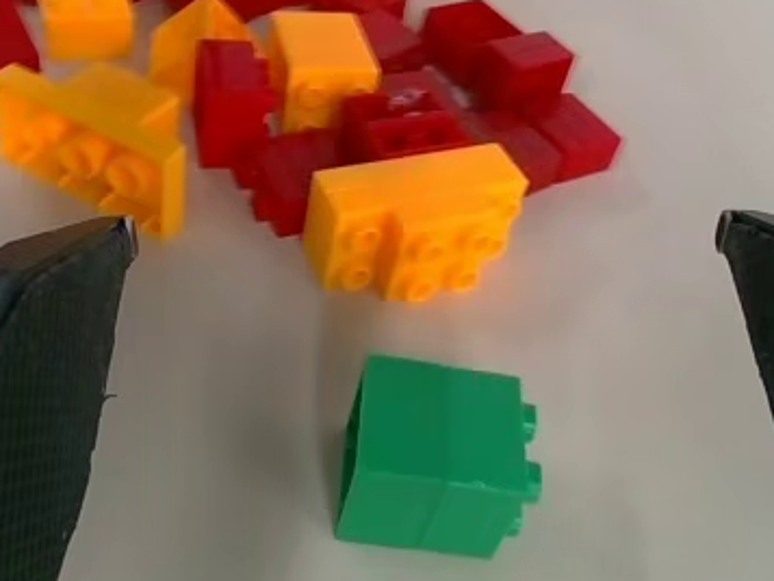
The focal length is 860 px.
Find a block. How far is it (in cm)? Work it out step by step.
Location: (441, 454)
Edges: (346, 446), (540, 469)
Size in pixels = √((540 − 346)² + (469 − 446)²) = 195 px
Real size ≈ 4.3 cm
Distance from the camera = focal length × real size / size in pixels = 860 × 4.3 / 195 = 19.0 cm
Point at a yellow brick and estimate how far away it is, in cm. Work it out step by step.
Location: (415, 222)
Edges: (304, 246), (518, 212)
Size in pixels = √((518 − 304)² + (246 − 212)²) = 217 px
Real size ≈ 6.4 cm
Distance from the camera = focal length × real size / size in pixels = 860 × 6.4 / 217 = 25.4 cm
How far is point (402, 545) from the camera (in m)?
0.191
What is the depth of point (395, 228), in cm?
23.3
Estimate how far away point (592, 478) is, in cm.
21.3
